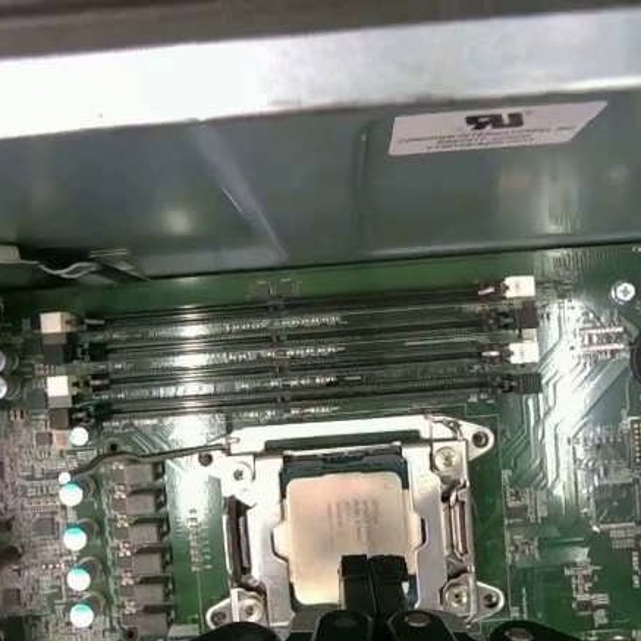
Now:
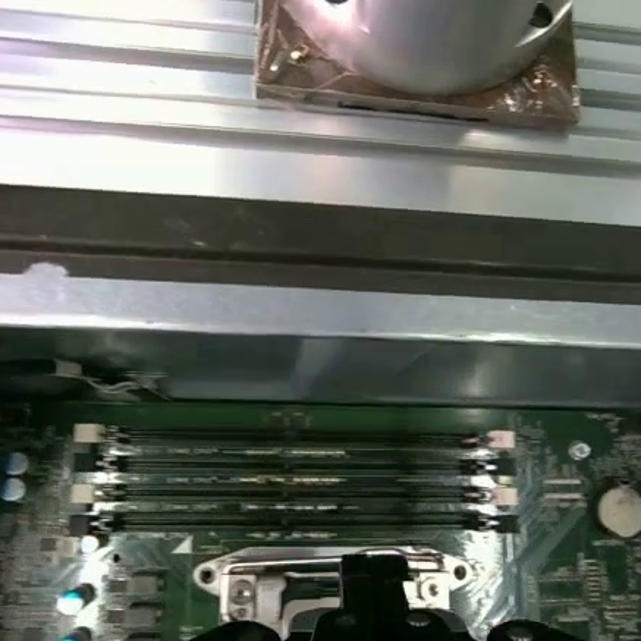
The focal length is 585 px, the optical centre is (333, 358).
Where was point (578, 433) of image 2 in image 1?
[622, 272]
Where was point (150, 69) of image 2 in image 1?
out of view
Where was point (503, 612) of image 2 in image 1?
[531, 480]
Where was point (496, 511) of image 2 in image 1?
[517, 369]
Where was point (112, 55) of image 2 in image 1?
out of view
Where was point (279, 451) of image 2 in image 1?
[267, 323]
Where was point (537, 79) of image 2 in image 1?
out of view
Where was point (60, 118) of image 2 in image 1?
out of view
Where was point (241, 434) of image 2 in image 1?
[223, 309]
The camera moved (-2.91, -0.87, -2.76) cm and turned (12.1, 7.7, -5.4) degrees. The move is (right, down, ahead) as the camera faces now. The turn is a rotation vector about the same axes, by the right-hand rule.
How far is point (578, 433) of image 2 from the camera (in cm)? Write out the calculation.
Same point in image 1: (622, 272)
Lens distortion: small
Without the rotation = (622, 272) rotated by (-12.1, -7.7, 5.4) degrees = (529, 420)
Shift in x = 529 - 578 = -49 px
Pixels from centre = 529 - 333 = 196 px
Depth = (focal length × move right - pixels from centre × move ahead) / shift = (585 × (-2.91) - 196 × (-2.76)) / (-49) = (-1702.35 - (-540.96)) / (-49) = -1161.39 / (-49) = 23.7 cm
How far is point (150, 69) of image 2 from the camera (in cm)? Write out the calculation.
Same point in image 1: out of view, so can't triangulate
Depth by eye ≈ 27.0 cm
